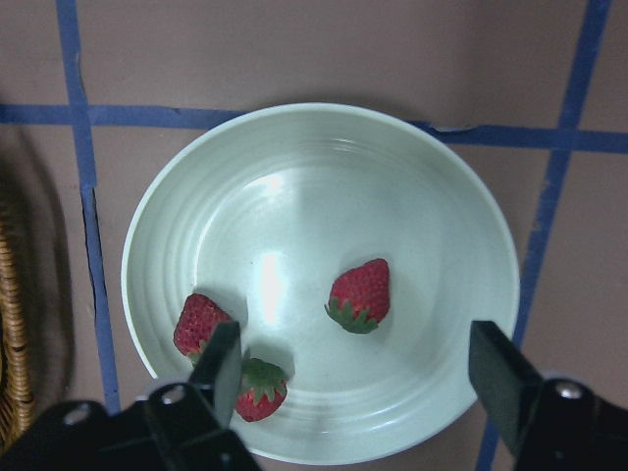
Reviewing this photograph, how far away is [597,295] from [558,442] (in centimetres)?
18.5

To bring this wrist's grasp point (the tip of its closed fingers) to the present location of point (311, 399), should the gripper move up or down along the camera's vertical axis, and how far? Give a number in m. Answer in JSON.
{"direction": "down", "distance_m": 0.057}

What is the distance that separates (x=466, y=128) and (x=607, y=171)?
7.1cm

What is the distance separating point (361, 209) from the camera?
226 millimetres

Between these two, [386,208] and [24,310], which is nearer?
[386,208]

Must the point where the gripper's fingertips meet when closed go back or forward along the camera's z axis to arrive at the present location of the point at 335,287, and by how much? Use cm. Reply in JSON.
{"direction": "forward", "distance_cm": 6.7}

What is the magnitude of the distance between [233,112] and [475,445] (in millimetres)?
237

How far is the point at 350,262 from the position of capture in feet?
0.776

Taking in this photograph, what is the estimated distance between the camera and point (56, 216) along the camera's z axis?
0.248m

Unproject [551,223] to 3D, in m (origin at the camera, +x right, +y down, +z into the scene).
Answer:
(0.114, -0.005, 0.228)

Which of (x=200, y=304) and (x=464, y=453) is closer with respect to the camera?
(x=200, y=304)

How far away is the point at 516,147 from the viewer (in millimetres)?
217

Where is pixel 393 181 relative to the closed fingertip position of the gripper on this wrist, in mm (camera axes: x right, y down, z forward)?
(23, -63, 57)

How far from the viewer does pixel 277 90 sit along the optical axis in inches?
8.55

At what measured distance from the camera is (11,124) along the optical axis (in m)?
0.232

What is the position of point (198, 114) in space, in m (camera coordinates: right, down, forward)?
(-0.060, -0.058, 0.224)

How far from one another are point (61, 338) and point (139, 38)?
179 mm

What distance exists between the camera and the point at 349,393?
260 mm

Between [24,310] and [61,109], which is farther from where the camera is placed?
[24,310]

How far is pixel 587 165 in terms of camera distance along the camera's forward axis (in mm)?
218

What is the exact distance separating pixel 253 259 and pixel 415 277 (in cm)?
8.4

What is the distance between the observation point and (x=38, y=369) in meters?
0.282

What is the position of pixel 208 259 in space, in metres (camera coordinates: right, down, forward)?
(-0.059, 0.014, 0.240)

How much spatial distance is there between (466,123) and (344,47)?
66mm

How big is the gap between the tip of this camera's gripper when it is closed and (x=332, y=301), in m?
0.066

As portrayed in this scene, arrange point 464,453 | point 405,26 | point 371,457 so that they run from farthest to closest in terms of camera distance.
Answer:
point 464,453 → point 371,457 → point 405,26

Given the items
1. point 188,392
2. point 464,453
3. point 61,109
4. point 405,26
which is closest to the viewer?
point 188,392
